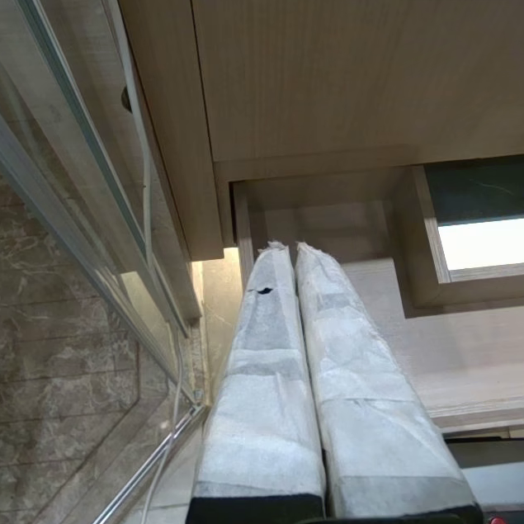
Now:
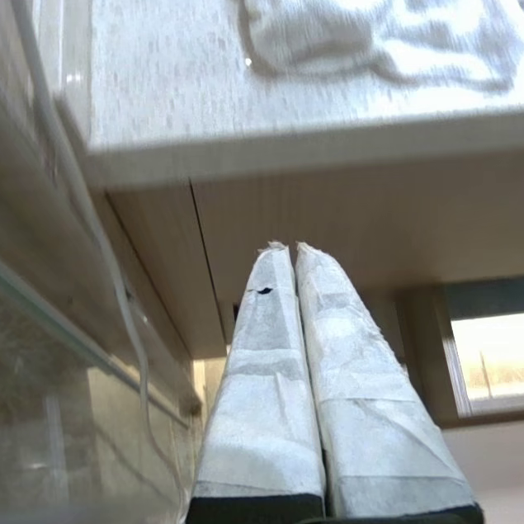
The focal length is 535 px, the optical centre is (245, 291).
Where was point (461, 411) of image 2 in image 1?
[442, 282]
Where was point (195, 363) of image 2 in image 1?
[194, 266]
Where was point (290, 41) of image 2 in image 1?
out of view
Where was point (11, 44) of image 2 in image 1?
out of view
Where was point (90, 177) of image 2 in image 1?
out of view
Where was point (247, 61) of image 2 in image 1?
out of view
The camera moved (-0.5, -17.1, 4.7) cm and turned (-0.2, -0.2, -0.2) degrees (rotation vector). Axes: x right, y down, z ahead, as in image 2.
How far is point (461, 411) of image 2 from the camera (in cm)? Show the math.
Match in image 1: (442, 282)
Lens distortion: small
With the camera's turn undone = (442, 282) rotated by (0.2, 0.2, 0.2) degrees = (444, 281)
Disparity in y = 281 − 411 = -130 px
Pixels from centre = 281 − 291 = -10 px
Depth = (focal length × move down − pixels from centre × move ahead) ÷ disparity = (535 × (-17.1) − (-10) × 4.7) ÷ (-130) = (-9148.5 − (-47)) ÷ (-130) = -9101.5 ÷ (-130) = 70.0 cm
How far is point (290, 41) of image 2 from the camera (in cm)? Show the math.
Match in image 1: out of view, so can't triangulate
Depth ≈ 27.5 cm
